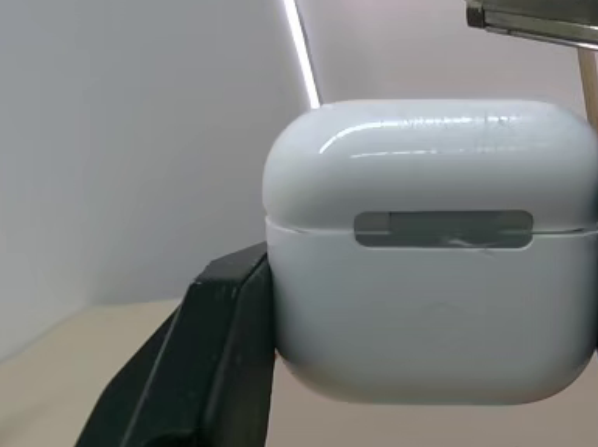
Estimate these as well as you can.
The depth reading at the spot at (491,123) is 3.1 in.
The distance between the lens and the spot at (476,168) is 3.0 in.
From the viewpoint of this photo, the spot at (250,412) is 3.1 in away.
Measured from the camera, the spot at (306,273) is 3.4 in away.
